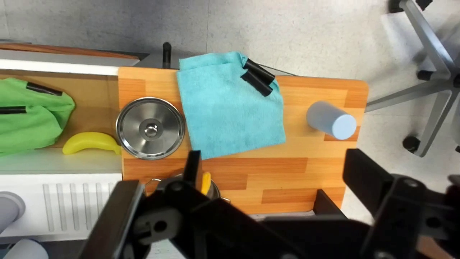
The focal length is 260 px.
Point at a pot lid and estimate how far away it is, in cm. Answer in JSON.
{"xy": [151, 128], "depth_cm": 40.5}
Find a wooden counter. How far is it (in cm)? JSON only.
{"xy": [280, 169], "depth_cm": 48.3}
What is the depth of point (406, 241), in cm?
7.4
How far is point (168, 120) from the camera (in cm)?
40.7
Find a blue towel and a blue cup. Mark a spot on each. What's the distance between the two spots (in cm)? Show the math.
Blue towel: at (233, 111), depth: about 42.4 cm
Blue cup: at (329, 121), depth: about 40.3 cm
Offset in the image plane: about 14.6 cm
Depth offset = 42.4 - 40.3 = 2.1 cm
Distance = sqrt(offset in the image plane^2 + depth offset^2) = sqrt(14.6^2 + 2.1^2) = 14.8 cm
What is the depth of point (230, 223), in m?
0.084
